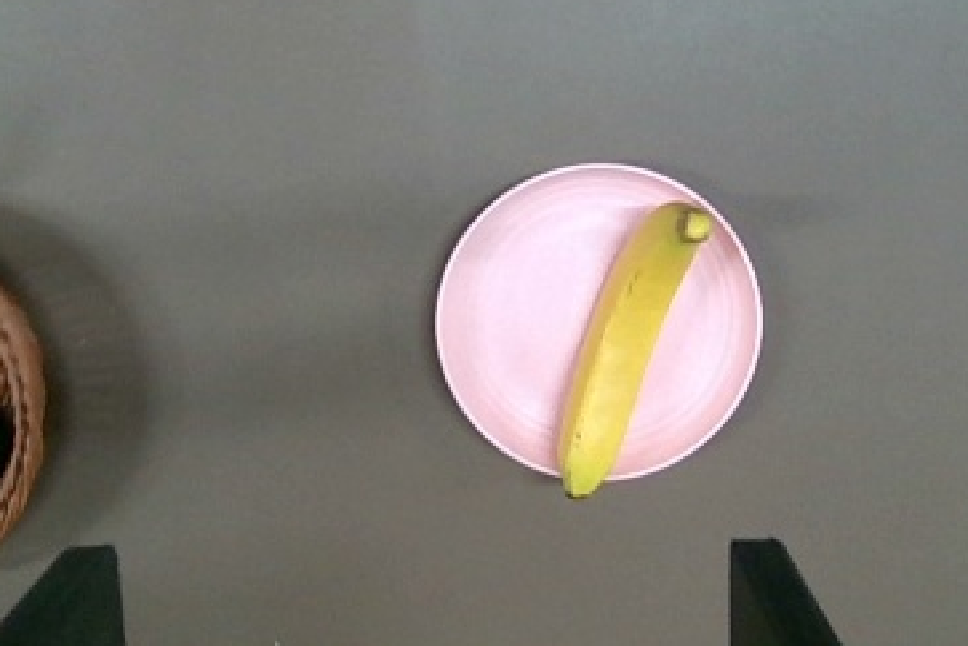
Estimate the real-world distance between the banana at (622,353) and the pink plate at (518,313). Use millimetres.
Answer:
Straight line: 73 millimetres.
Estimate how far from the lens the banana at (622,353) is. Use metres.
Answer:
That's 0.607 metres.
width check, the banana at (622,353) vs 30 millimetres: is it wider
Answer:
Yes.
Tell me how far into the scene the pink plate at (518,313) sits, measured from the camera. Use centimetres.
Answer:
It's 64.3 centimetres away.
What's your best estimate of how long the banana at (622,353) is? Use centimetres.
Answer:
close to 18.2 centimetres
